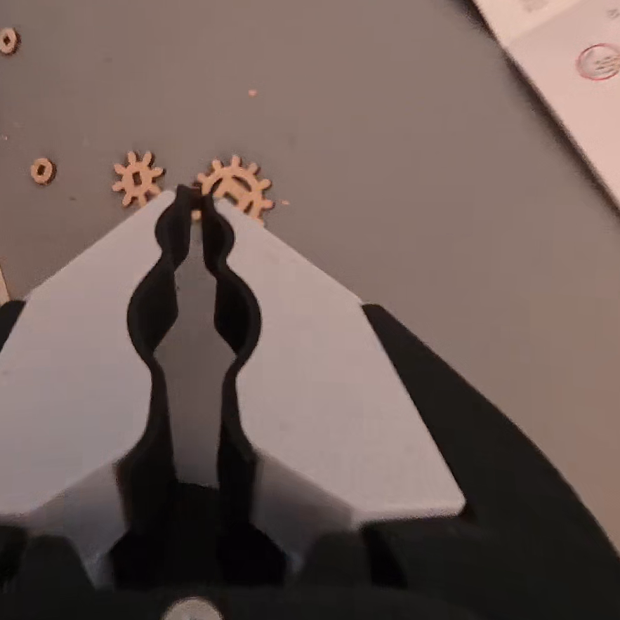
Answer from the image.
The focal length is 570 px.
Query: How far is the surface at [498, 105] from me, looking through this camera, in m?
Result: 0.168 m
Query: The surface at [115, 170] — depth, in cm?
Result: 19.3 cm
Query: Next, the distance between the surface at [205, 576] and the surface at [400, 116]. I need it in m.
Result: 0.151 m
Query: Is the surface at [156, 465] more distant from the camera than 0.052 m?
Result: yes
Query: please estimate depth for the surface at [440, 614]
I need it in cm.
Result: 5.9 cm
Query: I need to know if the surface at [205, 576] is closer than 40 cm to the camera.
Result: yes
